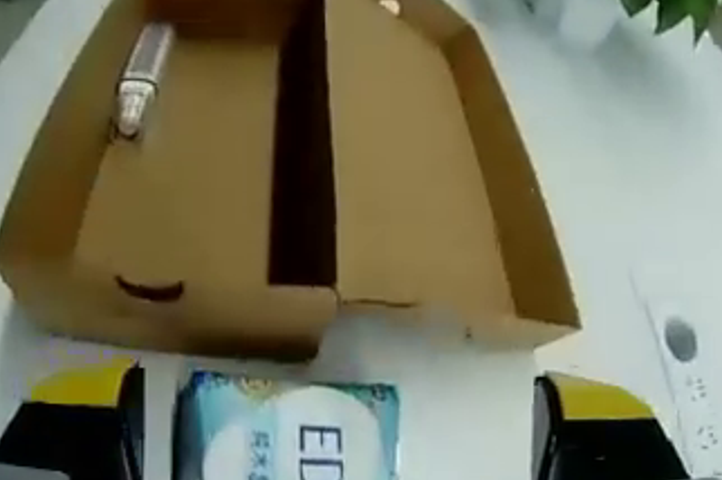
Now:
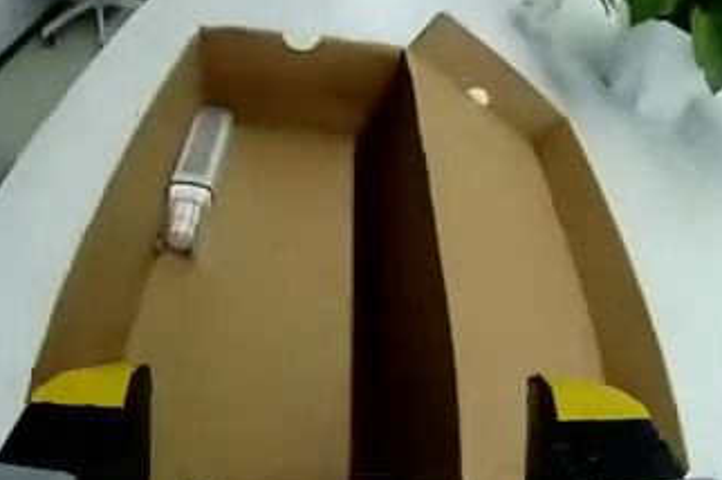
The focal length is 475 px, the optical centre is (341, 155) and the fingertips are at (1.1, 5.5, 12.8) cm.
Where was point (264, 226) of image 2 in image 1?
[200, 116]
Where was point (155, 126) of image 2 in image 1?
[107, 33]
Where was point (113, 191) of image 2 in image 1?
[71, 83]
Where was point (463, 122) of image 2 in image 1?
[372, 26]
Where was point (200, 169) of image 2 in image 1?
[146, 68]
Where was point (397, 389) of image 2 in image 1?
[303, 231]
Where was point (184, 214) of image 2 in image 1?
[132, 104]
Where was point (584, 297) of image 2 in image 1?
[481, 175]
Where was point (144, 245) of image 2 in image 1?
[98, 131]
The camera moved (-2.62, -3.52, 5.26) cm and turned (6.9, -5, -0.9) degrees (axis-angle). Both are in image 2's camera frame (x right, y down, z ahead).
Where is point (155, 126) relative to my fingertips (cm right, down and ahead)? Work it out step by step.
Match in image 1: (107, 33)
Lens distortion: too large to triangulate
Depth: about 25.7 cm
Right of the camera: about -10.6 cm
Down from the camera: about -1.7 cm
Offset = (right, down, depth) - fingertips = (-10.6, -1.7, 25.7) - (1.1, 5.5, 12.8) = (-11.7, -7.2, 12.9) cm
Between the fingers? no
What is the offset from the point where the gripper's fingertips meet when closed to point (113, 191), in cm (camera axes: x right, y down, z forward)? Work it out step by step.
Match in image 1: (71, 83)
Lens distortion: too large to triangulate
Depth: about 20.4 cm
Right of the camera: about -10.7 cm
Down from the camera: about 1.7 cm
Offset = (right, down, depth) - fingertips = (-10.7, 1.7, 20.4) - (1.1, 5.5, 12.8) = (-11.8, -3.8, 7.6) cm
Between the fingers? no
